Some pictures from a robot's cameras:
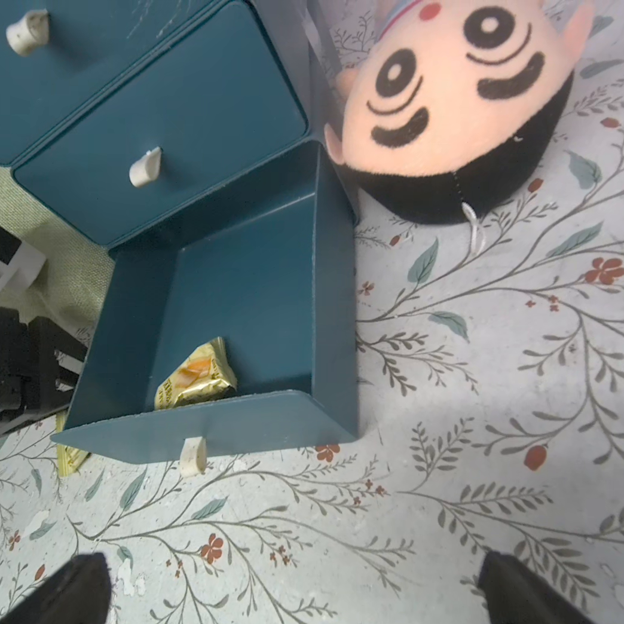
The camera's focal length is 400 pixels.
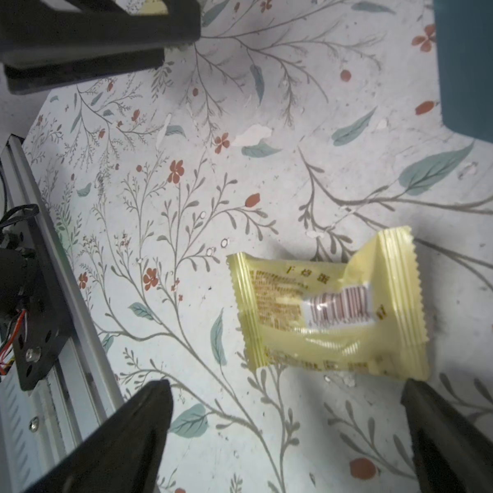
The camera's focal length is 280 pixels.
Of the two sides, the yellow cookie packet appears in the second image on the right.
